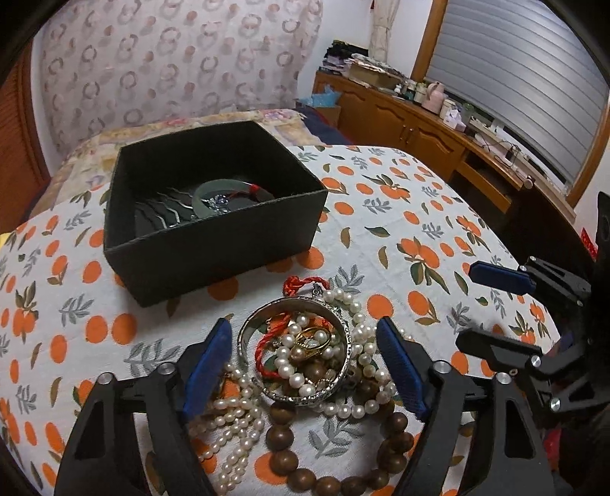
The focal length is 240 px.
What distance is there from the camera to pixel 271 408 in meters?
0.10

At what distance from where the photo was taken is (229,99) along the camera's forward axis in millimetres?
1528

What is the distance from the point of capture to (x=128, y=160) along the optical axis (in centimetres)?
14.3

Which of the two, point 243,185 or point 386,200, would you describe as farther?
point 386,200

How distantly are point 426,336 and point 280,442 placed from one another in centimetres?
12.2

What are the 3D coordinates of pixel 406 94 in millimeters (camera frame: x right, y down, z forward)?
(769, -1250, 1324)

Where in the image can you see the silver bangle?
(296, 353)

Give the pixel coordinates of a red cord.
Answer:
(267, 343)

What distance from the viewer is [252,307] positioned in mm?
140

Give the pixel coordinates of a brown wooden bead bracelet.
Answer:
[290,443]

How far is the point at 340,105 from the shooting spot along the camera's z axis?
1578 mm

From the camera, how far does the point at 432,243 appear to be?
21.7cm

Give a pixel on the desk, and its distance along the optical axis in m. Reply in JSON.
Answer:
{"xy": [381, 228], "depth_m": 0.212}

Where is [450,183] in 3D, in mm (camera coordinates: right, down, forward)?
(834, -437, 1111)

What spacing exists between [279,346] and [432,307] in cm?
12.5

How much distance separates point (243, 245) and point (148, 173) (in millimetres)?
129

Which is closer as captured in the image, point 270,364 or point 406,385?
point 406,385

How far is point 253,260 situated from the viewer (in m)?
0.15

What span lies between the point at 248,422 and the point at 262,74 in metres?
2.13

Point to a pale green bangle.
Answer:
(212, 187)

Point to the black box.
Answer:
[214,213]

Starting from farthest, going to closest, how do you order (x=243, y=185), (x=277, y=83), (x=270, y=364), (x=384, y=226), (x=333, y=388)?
(x=277, y=83), (x=384, y=226), (x=243, y=185), (x=270, y=364), (x=333, y=388)

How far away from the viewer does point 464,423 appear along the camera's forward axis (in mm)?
107
